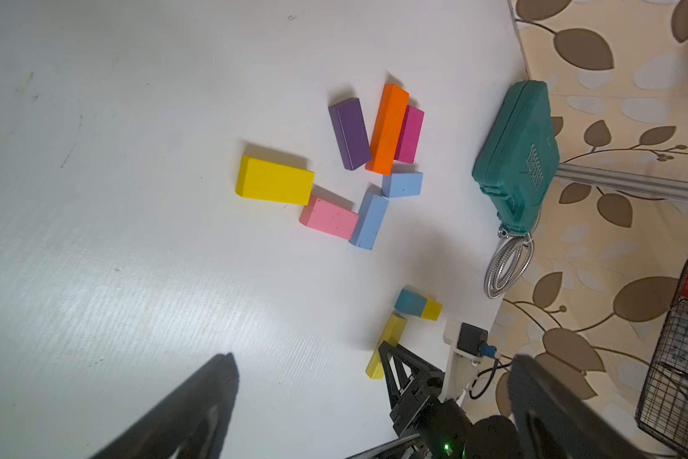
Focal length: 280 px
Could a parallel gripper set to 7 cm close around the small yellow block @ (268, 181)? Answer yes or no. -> yes
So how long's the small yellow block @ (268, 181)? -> around 6.0 cm
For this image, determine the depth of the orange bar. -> around 30.0 cm
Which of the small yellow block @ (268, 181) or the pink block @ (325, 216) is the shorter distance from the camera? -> the small yellow block
